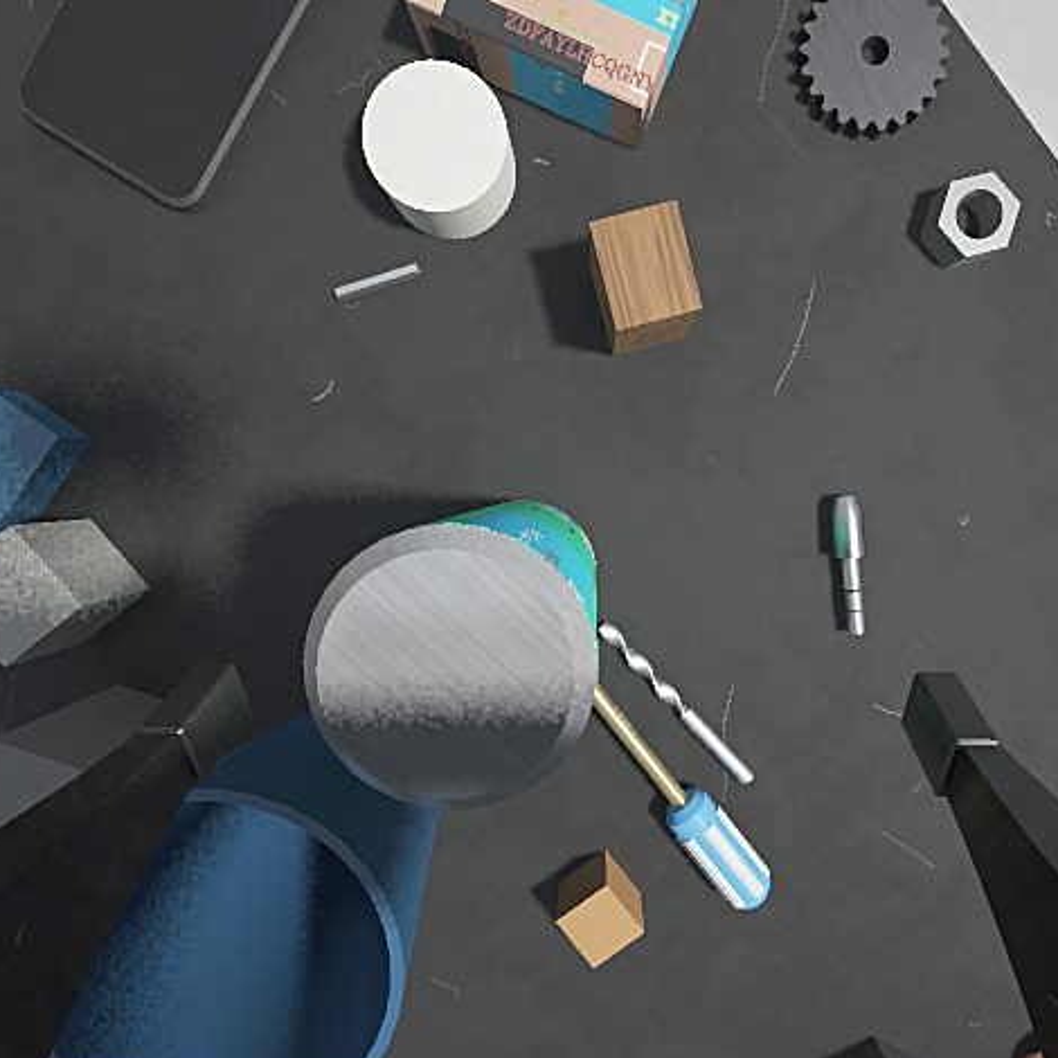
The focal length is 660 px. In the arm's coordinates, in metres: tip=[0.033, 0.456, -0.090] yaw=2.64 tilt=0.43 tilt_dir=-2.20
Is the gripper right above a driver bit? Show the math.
Driver bit: pixel (377, 282)
Going straight down, the gripper lands at: (572, 679)
Offset right in the image: about -0.073 m
Offset up in the image: about 0.105 m
Image right, in the arm's axes = (cos(yaw), sin(yaw)) = (cos(2.64), sin(2.64)) = (-0.877, 0.481)
Image up, in the arm's axes = (-sin(yaw), cos(yaw)) = (-0.481, -0.877)
Move = offset right * image right + offset up * image up = -0.073 * (-0.877, 0.481) + 0.105 * (-0.481, -0.877) = (0.014, -0.127) m
New position = tip + move = (0.033, 0.456) + (0.014, -0.127) = (0.047, 0.329) m
Length of the move = sqrt(0.014^2 + (-0.127)^2) = 0.128 m
Lined up (within 0.02 m)? 0.128 >= 0.02, so no
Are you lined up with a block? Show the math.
Block: pixel (642, 278)
Going straight down, the gripper lands at: (572, 679)
Offset right in the image: about 0.019 m
Offset up in the image: about 0.096 m
Image right, in the arm's axes = (cos(yaw), sin(yaw)) = (cos(2.64), sin(2.64)) = (-0.877, 0.481)
Image up, in the arm's axes = (-sin(yaw), cos(yaw)) = (-0.481, -0.877)
Move = offset right * image right + offset up * image up = 0.019 * (-0.877, 0.481) + 0.096 * (-0.481, -0.877) = (-0.063, -0.075) m
New position = tip + move = (0.033, 0.456) + (-0.063, -0.075) = (-0.030, 0.381) m
Length of the move = sqrt((-0.063)^2 + (-0.075)^2) = 0.098 m
Lined up (within 0.02 m)? 0.098 >= 0.02, so no
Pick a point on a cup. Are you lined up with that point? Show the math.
Cup: pixel (264, 924)
Going straight down, the gripper lands at: (572, 679)
Offset right in the image: about -0.103 m
Offset up in the image: about -0.108 m
Image right, in the arm's axes = (cos(yaw), sin(yaw)) = (cos(2.64), sin(2.64)) = (-0.877, 0.481)
Image up, in the arm's axes = (-sin(yaw), cos(yaw)) = (-0.481, -0.877)
Move = offset right * image right + offset up * image up = -0.103 * (-0.877, 0.481) + (-0.108) * (-0.481, -0.877) = (0.142, 0.045) m
New position = tip + move = (0.033, 0.456) + (0.142, 0.045) = (0.175, 0.501) m
Length of the move = sqrt(0.142^2 + 0.045^2) = 0.149 m
Lined up (within 0.02 m)? 0.149 >= 0.02, so no
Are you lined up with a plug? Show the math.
Plug: pixel (847, 550)
Going straight down, the gripper lands at: (572, 679)
Offset right in the image: about 0.096 m
Offset up in the image: about 0.009 m
Image right, in the arm's axes = (cos(yaw), sin(yaw)) = (cos(2.64), sin(2.64)) = (-0.877, 0.481)
Image up, in the arm's axes = (-sin(yaw), cos(yaw)) = (-0.481, -0.877)
Move = offset right * image right + offset up * image up = 0.096 * (-0.877, 0.481) + 0.009 * (-0.481, -0.877) = (-0.089, 0.038) m
New position = tip + move = (0.033, 0.456) + (-0.089, 0.038) = (-0.056, 0.494) m
Length of the move = sqrt((-0.089)^2 + 0.038^2) = 0.097 m
Lined up (within 0.02 m)? 0.097 >= 0.02, so no
